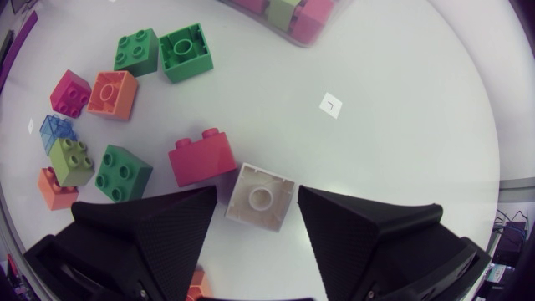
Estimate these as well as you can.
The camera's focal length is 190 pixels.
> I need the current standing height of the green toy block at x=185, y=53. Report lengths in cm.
2.4 cm
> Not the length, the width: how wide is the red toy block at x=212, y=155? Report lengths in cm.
1.8 cm
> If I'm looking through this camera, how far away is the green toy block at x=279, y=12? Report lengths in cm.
11.4 cm
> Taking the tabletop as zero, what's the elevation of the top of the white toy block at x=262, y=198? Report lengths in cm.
2.4 cm
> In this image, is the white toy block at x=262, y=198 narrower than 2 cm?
no
